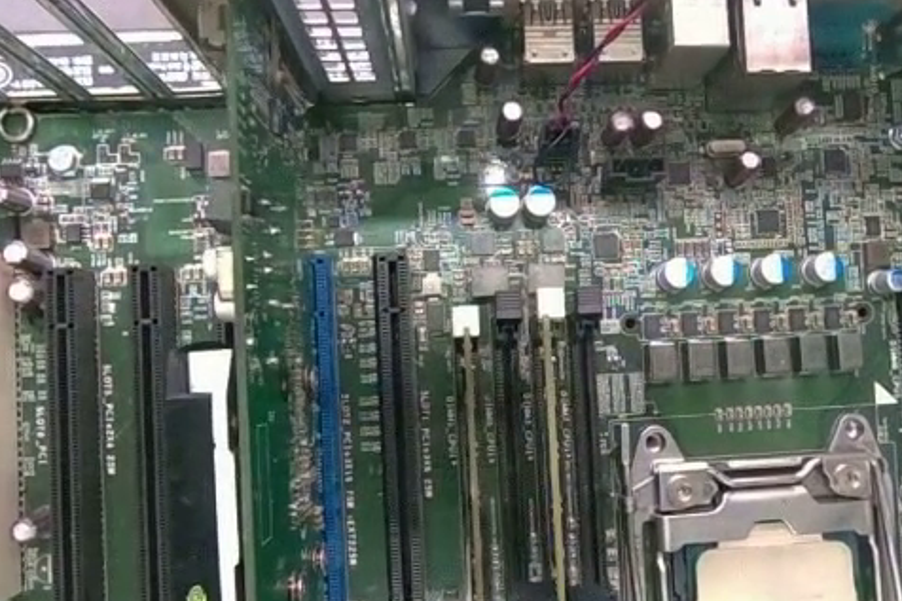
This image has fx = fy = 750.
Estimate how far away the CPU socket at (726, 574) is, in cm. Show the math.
Actual size: about 7.5 cm
Opposite edges: (625, 580), (901, 564)
Apparent size = sqrt((901 - 625)^2 + (580 - 564)^2) = 276 px
Distance = focal length * actual size / apparent size = 750 * 7.5 / 276 = 20.4 cm
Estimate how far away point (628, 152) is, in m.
0.205
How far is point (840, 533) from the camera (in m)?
0.200
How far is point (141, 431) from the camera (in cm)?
18.9
